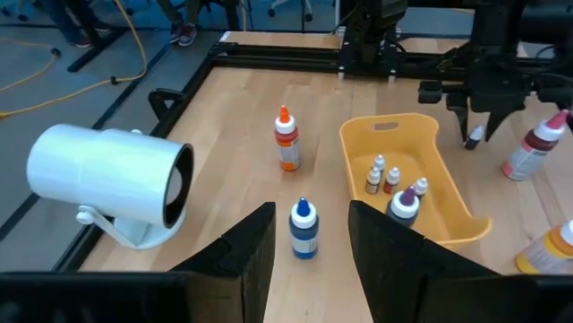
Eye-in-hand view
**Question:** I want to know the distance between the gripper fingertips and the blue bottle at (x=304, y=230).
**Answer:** The gap is 8.6 inches.

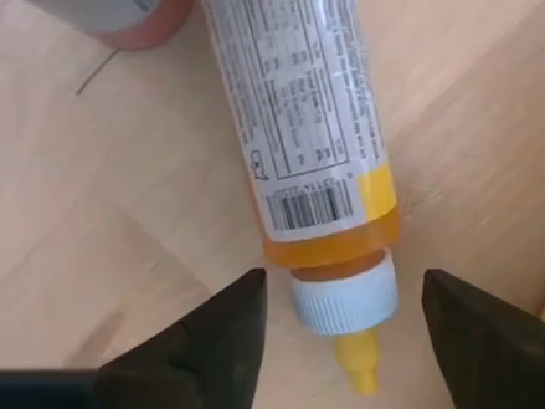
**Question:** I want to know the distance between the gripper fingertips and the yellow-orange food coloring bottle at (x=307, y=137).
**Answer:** The gap is 1.7 inches.

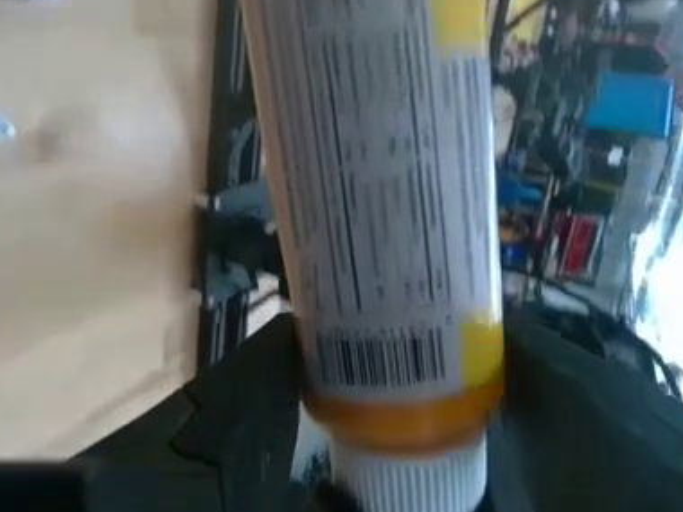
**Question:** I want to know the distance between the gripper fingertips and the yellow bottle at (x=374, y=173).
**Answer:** The gap is 1.6 inches.

